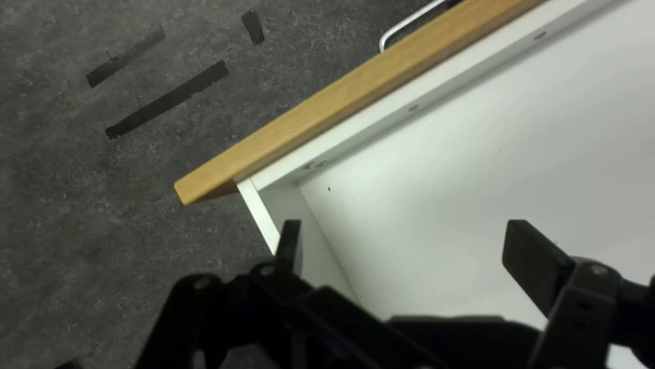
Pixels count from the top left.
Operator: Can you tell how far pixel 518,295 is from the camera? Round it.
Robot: Close to 1ft.
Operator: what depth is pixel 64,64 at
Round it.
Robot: Roughly 4ft from the viewpoint.
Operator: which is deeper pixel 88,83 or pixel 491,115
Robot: The farther one is pixel 88,83.
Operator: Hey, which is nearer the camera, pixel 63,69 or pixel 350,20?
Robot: It looks like pixel 350,20 is nearer.
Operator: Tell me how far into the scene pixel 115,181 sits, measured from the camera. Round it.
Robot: Depth: 4ft.
